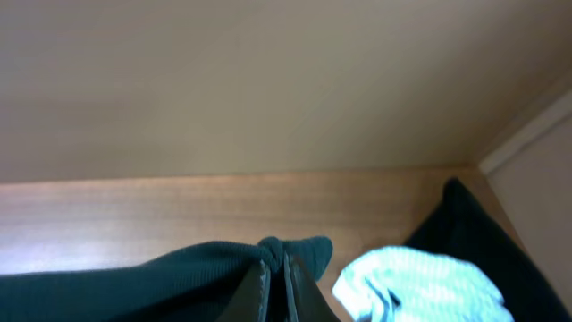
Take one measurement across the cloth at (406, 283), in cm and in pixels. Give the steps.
Real size: about 23.1 cm
Endpoints: (335, 283), (492, 283)
Size in pixels = 492 - 335 = 157 px
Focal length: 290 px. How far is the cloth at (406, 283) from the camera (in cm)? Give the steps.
Distance = focal length * real size / size in pixels = 290 * 23.1 / 157 = 42.7 cm
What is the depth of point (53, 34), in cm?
34.2
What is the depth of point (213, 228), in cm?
55.2
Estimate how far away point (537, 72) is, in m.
0.443
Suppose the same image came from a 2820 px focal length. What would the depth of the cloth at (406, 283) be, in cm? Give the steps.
Distance = focal length * real size / size in pixels = 2820 * 23.1 / 157 = 414.9 cm
